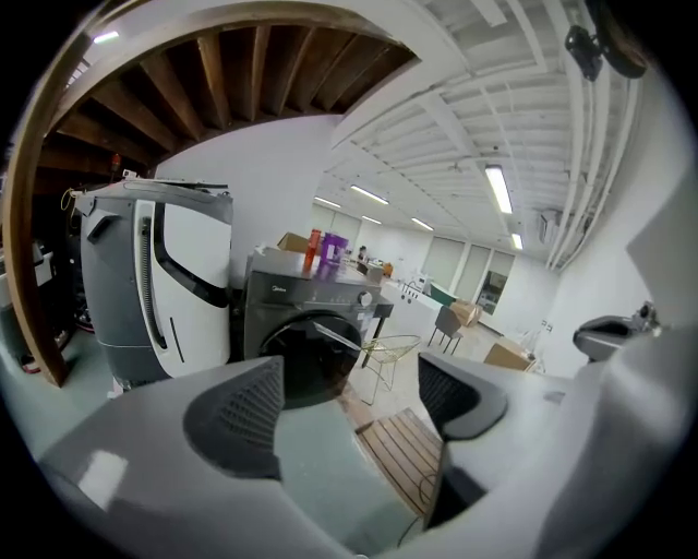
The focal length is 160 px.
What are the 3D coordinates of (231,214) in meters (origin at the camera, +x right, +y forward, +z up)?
(-0.576, 0.657, 0.299)

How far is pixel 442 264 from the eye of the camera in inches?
214.06

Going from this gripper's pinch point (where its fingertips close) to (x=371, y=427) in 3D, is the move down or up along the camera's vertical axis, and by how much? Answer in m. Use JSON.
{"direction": "down", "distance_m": 0.979}

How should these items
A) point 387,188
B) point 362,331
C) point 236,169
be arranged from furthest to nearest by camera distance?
1. point 387,188
2. point 236,169
3. point 362,331

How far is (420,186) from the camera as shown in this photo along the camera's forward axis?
295.3 centimetres

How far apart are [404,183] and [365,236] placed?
3377 millimetres

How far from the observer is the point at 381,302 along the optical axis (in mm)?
1443

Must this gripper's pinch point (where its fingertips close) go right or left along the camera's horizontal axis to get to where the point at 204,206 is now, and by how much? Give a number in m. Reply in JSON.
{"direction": "left", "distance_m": 0.544}

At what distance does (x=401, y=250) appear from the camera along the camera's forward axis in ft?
19.437

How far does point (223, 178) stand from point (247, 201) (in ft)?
1.084

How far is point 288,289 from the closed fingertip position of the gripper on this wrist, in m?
0.500

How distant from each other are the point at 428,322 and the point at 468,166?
2591mm

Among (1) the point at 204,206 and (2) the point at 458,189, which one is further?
(2) the point at 458,189

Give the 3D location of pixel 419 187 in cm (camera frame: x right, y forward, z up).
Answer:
(136.8, 298.7, 183.5)

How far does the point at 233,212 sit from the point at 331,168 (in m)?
2.847

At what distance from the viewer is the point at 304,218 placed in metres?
1.799

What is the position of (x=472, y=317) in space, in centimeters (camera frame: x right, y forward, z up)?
(355.4, 416.0, -119.1)

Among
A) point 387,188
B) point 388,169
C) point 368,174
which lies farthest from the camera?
point 387,188

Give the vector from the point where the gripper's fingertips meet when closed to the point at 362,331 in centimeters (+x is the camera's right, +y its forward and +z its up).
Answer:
(4.5, 71.0, -22.7)

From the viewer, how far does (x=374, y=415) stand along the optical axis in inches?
45.75

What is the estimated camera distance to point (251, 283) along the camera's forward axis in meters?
0.491

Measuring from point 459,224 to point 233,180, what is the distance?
5113 mm

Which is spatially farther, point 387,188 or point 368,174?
point 387,188

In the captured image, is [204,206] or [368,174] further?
[368,174]

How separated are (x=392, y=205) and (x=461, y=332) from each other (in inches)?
157.84

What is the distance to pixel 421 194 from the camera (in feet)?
10.731

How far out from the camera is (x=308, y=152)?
4.944 feet
